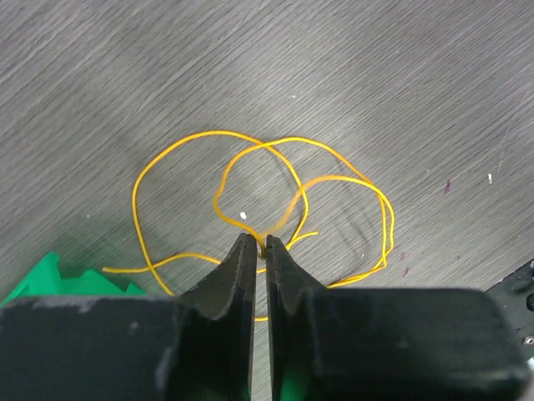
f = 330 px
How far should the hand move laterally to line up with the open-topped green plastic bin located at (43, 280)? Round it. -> Left: 0.11 meters
